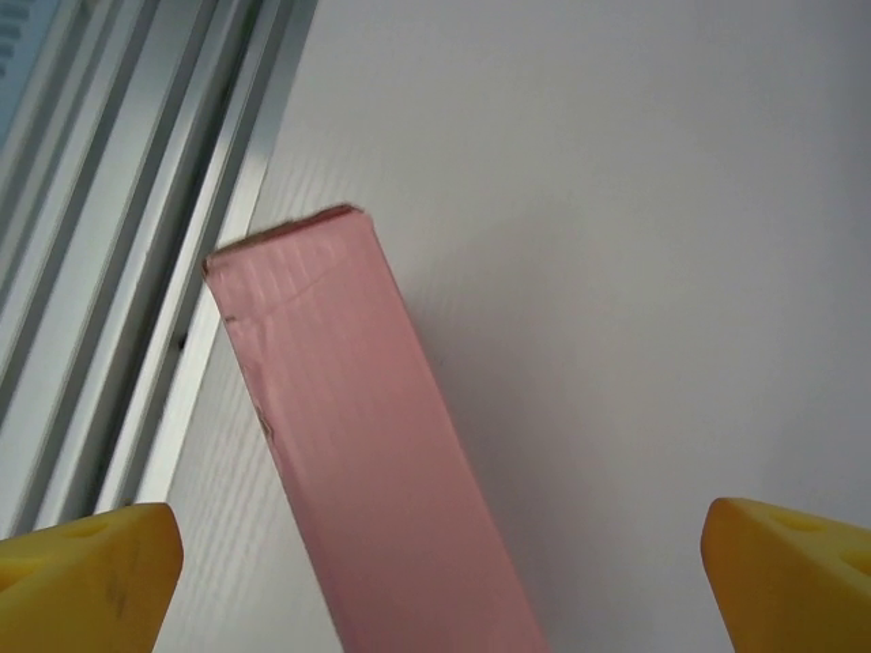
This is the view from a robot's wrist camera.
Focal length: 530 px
[request] From where the fingers are now, what move reaches the rail seen at column 121, row 245? Give all three directions. Report lengths in inches. Leave out the unit. Count right and down and forward as positive.
[reply] (-5.7, 0.0, 6.4)
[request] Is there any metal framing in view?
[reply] Yes, there is.
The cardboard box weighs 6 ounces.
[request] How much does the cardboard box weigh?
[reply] 6 ounces
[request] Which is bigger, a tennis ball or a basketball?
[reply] A basketball
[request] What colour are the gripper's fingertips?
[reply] Yellow-orange
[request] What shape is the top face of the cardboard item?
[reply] A long rectangle
